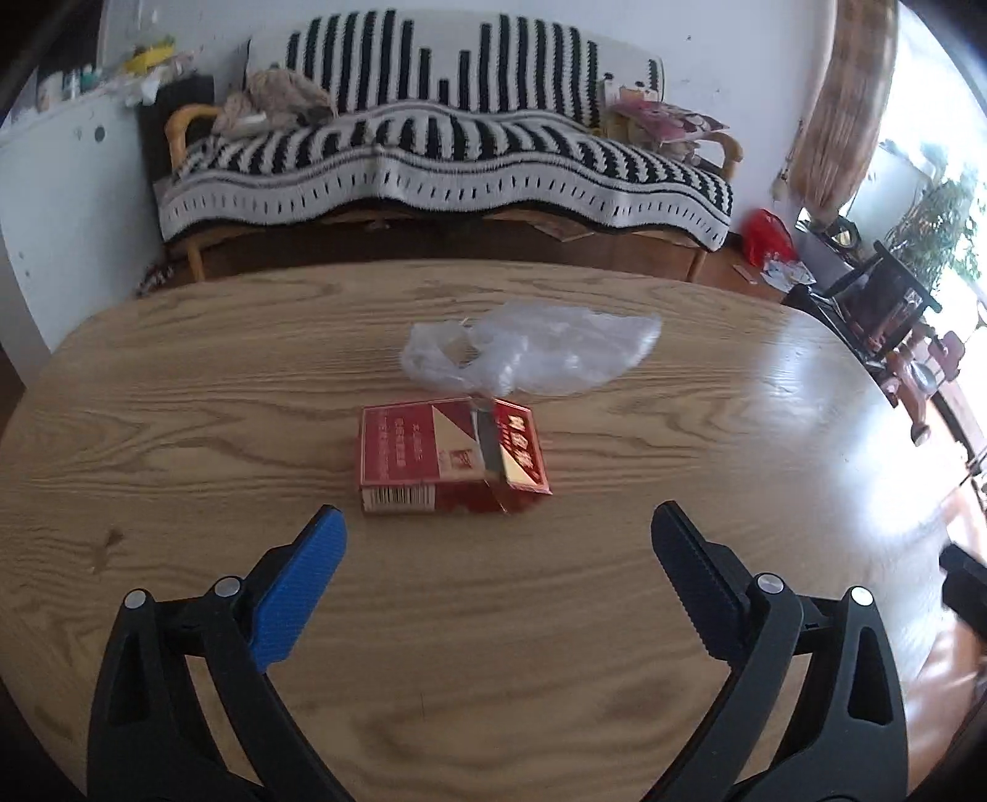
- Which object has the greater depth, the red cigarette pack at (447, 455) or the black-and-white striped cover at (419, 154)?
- the black-and-white striped cover
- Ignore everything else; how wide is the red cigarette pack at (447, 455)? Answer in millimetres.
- 59 mm
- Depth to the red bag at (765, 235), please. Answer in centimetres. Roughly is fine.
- 164 cm
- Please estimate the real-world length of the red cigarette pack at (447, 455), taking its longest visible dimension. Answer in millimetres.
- 94 mm
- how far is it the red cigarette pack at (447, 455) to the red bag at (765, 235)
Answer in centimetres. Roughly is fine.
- 240 cm
